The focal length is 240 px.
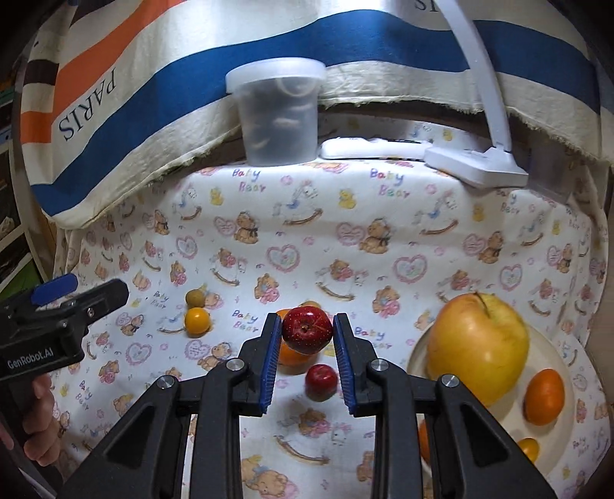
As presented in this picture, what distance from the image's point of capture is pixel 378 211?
7.93 inches

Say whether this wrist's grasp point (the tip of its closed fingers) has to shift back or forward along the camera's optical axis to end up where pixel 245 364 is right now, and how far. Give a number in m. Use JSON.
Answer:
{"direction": "back", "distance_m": 0.053}

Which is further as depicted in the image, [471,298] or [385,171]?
[385,171]

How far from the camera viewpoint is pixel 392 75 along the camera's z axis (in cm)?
17.4

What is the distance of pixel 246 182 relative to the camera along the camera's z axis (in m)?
0.212

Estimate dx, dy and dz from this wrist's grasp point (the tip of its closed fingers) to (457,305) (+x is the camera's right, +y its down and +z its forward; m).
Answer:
(0.104, -0.004, 0.009)

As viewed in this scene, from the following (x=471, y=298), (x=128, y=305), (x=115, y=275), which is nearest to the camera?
(x=471, y=298)

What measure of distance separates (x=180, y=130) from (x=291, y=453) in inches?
11.63

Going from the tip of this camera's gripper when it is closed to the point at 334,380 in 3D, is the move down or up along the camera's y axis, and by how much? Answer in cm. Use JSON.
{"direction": "down", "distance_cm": 5.6}

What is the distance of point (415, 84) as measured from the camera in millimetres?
203

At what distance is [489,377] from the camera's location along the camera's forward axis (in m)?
0.099

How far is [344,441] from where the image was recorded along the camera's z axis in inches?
5.05

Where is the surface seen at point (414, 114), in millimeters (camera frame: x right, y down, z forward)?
(142, -191, 246)

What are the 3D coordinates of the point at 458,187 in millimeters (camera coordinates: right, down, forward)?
(138, -65, 176)

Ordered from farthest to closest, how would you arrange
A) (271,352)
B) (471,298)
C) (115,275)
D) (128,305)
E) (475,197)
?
(115,275), (128,305), (475,197), (471,298), (271,352)

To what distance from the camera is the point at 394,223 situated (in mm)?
204

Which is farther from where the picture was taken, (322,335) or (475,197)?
(475,197)

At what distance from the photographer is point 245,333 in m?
0.223

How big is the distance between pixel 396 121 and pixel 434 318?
0.804 feet

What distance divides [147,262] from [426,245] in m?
0.360

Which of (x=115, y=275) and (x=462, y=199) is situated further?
(x=115, y=275)

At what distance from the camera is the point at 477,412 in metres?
0.046

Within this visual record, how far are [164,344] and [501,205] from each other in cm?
37.2

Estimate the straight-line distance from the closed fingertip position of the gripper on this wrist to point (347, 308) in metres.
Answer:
0.120

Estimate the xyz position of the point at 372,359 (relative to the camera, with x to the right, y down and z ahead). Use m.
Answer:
(0.025, 0.039, 0.083)

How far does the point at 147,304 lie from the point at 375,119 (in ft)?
1.268

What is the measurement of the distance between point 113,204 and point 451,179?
37.1 centimetres
